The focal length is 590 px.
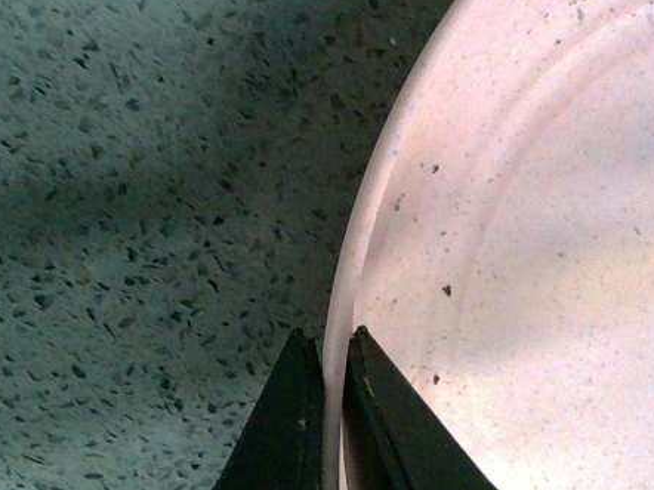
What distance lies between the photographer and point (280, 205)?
0.373 feet

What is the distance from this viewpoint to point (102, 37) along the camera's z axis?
3.94 inches

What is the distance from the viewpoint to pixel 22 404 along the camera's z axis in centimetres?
10.4

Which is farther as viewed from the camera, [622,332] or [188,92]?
[622,332]

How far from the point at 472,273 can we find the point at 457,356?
0.017m

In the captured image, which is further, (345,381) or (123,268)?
(123,268)

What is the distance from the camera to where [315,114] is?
0.114 m

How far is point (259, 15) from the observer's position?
108 mm

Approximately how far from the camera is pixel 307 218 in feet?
0.378

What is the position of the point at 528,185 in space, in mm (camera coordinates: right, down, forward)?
(41, -12, 126)

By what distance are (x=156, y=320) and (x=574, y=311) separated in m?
0.089

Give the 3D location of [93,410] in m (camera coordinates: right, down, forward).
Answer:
(-0.044, 0.031, 0.108)

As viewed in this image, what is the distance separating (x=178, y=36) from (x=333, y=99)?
32 mm

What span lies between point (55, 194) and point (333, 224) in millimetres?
52

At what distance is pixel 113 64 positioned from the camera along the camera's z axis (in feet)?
0.332

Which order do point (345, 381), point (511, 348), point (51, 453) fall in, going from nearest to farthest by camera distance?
1. point (345, 381)
2. point (51, 453)
3. point (511, 348)

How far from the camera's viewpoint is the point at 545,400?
0.134 m

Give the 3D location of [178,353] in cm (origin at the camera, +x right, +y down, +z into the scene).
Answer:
(-2.9, 2.1, 11.1)

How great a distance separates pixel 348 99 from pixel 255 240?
3.3 cm

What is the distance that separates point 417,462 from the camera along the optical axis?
7.1 centimetres

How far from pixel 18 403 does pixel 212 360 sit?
3.6 cm

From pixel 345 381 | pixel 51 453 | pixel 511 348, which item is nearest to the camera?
pixel 345 381
